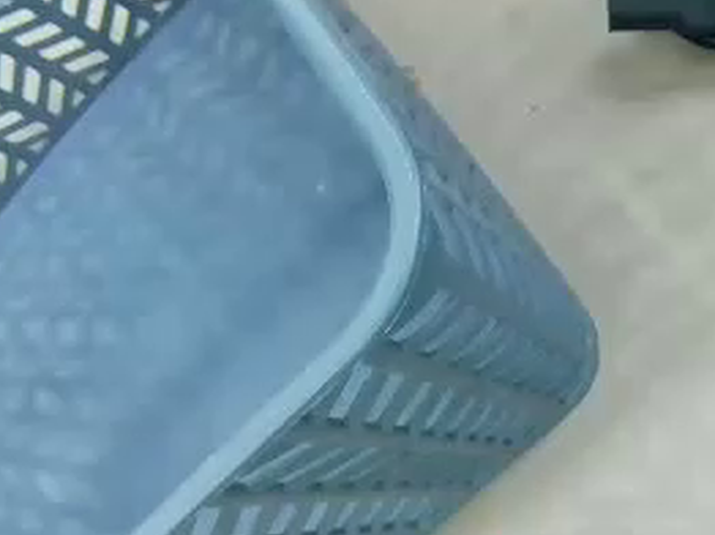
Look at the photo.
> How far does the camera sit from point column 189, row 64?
Close to 0.338 meters.
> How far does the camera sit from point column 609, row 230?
Close to 0.256 meters.
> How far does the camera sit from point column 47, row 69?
Close to 0.337 meters.
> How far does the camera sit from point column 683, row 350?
Close to 0.238 meters.
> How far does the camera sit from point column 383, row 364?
Close to 0.148 meters.
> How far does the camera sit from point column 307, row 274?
Close to 0.295 meters.
